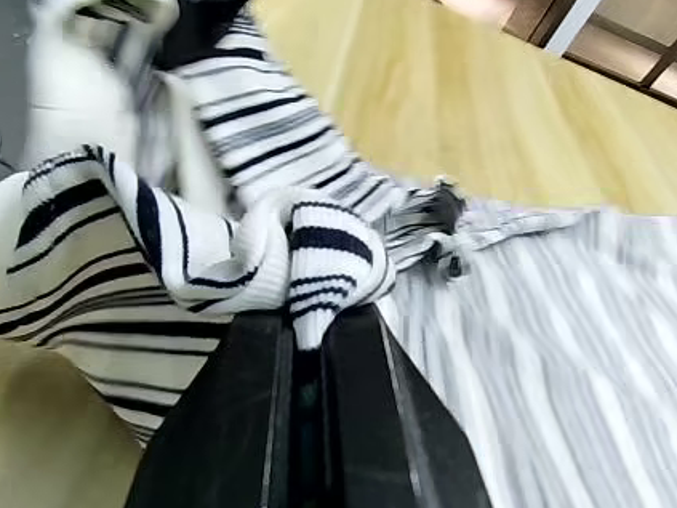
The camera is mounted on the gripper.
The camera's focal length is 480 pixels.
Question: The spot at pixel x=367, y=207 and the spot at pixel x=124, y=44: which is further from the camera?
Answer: the spot at pixel x=367, y=207

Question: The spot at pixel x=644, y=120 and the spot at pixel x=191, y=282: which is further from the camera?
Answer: the spot at pixel x=644, y=120

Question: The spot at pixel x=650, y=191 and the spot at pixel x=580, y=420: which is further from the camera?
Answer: the spot at pixel x=650, y=191

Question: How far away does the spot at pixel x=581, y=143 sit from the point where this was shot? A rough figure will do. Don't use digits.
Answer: forty-five centimetres

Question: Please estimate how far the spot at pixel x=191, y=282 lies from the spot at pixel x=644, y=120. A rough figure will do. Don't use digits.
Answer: sixty-three centimetres

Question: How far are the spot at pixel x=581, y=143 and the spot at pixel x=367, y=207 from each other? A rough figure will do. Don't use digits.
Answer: thirty centimetres

